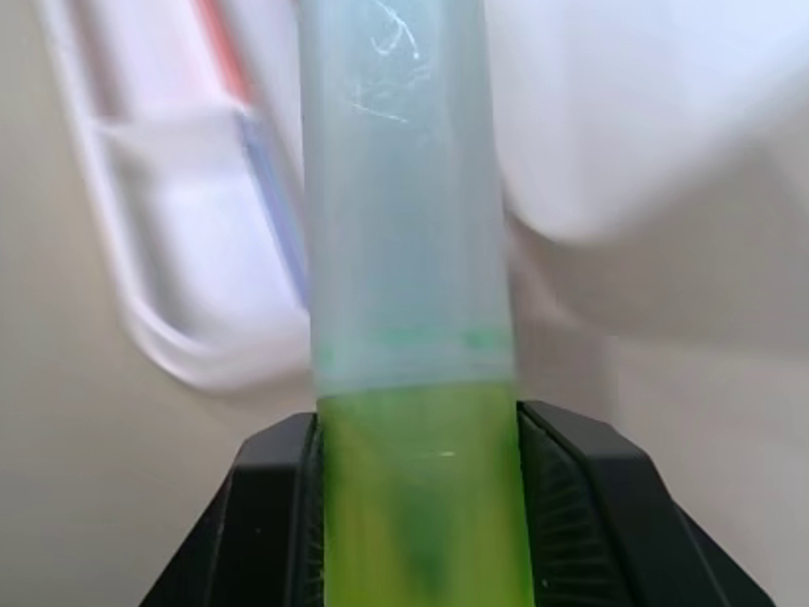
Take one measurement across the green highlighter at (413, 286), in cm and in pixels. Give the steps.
True size ≈ 2.4 cm
Edges: (314, 292), (506, 282)
Apparent size = √((506 - 314)² + (292 - 282)²) = 192 px
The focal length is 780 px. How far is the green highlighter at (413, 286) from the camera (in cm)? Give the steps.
Distance = focal length × true size / apparent size = 780 × 2.4 / 192 = 9.8 cm
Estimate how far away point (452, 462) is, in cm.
9.1
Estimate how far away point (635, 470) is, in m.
0.07
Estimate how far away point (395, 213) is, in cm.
9.6
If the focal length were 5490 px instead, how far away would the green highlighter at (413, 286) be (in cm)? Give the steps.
Distance = focal length × true size / apparent size = 5490 × 2.4 / 192 = 68.6 cm
